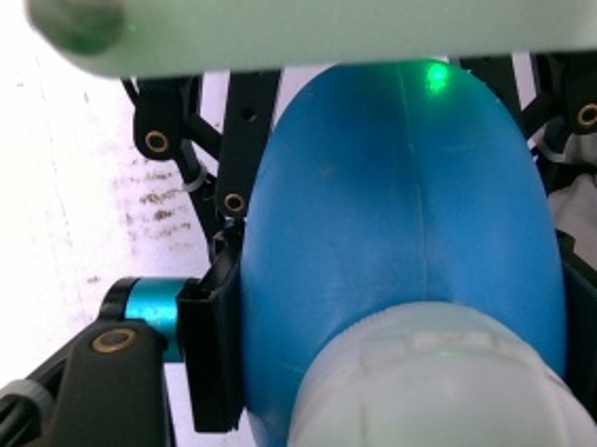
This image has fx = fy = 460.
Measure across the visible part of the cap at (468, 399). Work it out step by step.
Physical size ~ 3.4 cm
Edge pixels: (298, 399), (574, 399)
Size in pixels = 574 - 298 = 276 px
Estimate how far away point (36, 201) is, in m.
0.28
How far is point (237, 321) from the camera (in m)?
0.09
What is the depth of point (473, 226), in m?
0.08
